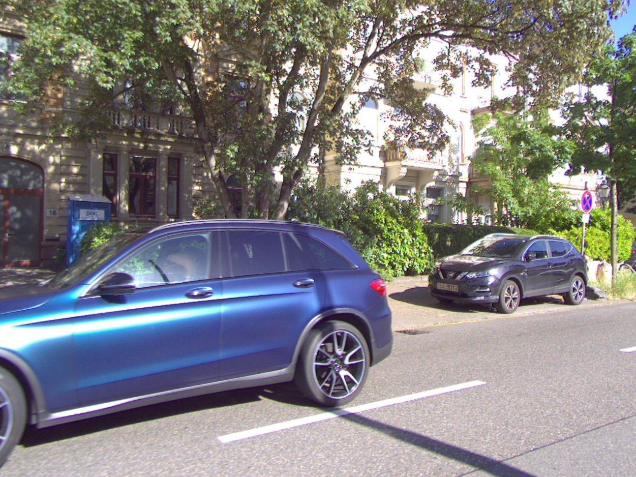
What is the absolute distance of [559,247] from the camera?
486 inches

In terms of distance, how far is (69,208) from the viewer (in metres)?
13.9

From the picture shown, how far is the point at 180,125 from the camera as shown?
15846mm

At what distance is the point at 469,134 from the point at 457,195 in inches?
247

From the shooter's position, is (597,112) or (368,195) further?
(368,195)

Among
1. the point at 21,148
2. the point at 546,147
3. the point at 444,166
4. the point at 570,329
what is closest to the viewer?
the point at 570,329

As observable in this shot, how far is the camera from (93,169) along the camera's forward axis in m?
15.9

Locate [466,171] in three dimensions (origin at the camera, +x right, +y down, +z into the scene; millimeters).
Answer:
(8576, -3765, 29088)

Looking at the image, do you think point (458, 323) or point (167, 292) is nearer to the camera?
point (167, 292)

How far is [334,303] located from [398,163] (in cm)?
1888

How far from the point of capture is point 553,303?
1163 cm

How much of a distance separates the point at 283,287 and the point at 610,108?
45.1 ft

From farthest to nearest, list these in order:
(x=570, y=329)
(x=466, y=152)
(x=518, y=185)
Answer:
1. (x=466, y=152)
2. (x=518, y=185)
3. (x=570, y=329)

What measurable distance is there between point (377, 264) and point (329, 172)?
1793 cm

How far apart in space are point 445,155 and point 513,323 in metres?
18.2

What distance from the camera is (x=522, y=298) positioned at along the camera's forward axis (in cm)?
1216

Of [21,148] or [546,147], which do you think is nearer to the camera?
[546,147]

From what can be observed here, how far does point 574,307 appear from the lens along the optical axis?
11.2 m

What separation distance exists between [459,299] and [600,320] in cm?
311

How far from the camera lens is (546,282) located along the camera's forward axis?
11.5 metres

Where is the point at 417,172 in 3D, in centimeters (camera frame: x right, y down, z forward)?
(488, -315, 2445)

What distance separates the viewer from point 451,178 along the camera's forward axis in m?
26.1

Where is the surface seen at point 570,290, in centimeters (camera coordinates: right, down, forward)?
(605, 120, 1227)
